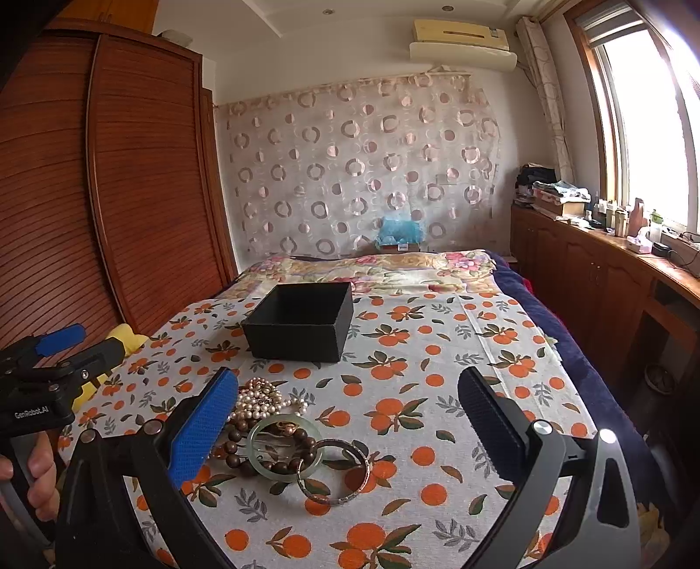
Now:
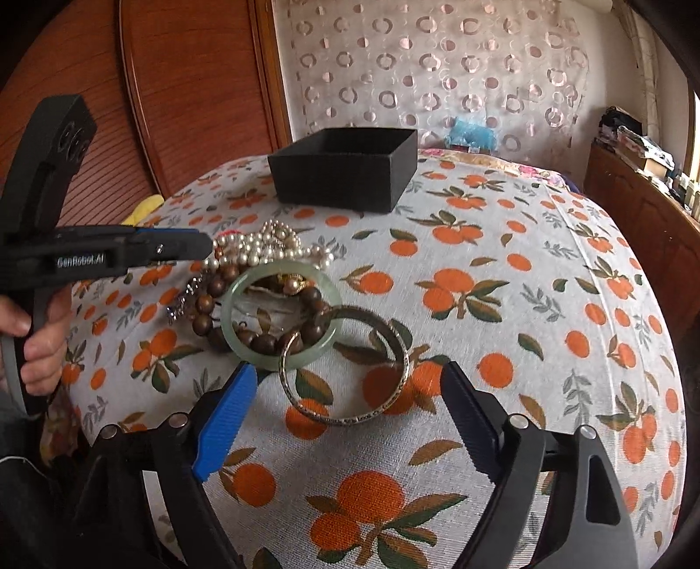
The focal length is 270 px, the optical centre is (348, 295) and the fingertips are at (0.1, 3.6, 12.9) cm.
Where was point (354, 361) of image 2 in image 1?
[336, 469]
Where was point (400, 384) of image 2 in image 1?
[366, 476]
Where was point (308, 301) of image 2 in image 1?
[300, 439]
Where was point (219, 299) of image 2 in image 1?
[239, 442]
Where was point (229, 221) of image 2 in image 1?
[215, 374]
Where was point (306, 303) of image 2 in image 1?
[299, 440]
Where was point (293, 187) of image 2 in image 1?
[263, 348]
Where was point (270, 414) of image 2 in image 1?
[295, 506]
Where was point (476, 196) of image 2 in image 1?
[401, 329]
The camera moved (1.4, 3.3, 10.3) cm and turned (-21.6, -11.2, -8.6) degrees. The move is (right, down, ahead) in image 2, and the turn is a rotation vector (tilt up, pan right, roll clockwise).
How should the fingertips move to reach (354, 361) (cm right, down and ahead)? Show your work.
Match in image 1: (336, 469)
Lens distortion: too large to triangulate
Estimated depth ≈ 13.8 cm
Right of the camera = (x − centre x) × depth ÷ focal length = (354 − 348) × 13.8 ÷ 270 = 0.3 cm
Down from the camera = (y − centre y) × depth ÷ focal length = (361 − 295) × 13.8 ÷ 270 = 3.4 cm
Offset = (right, down, depth) − fingertips = (0.3, 3.4, 13.8) − (0.1, 3.6, 12.9) = (0.2, -0.2, 0.9) cm
Between the fingers? maybe
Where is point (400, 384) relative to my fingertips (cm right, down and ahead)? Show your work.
Match in image 1: (366, 476)
Lens distortion: too large to triangulate
Estimated depth ≈ 11.6 cm
Right of the camera ≈ 2.3 cm
Down from the camera ≈ 4.0 cm
Offset = (right, down, depth) − fingertips = (2.3, 4.0, 11.6) − (0.1, 3.6, 12.9) = (2.2, 0.4, -1.3) cm
Between the fingers? maybe
